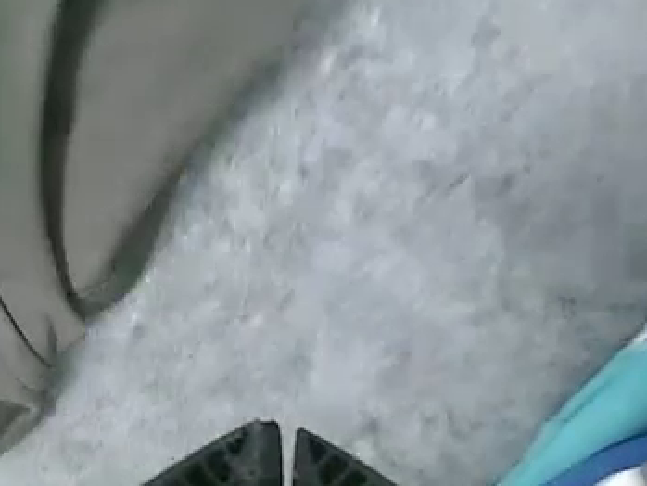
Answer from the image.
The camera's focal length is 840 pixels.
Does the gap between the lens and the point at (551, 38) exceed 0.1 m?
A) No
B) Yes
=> B
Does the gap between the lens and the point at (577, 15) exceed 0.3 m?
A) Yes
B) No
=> B
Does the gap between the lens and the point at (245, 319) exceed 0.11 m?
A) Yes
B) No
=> A
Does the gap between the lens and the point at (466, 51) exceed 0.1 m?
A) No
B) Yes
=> B
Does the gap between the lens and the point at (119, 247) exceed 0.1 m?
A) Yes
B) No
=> A
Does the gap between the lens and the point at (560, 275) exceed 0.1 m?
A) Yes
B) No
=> A
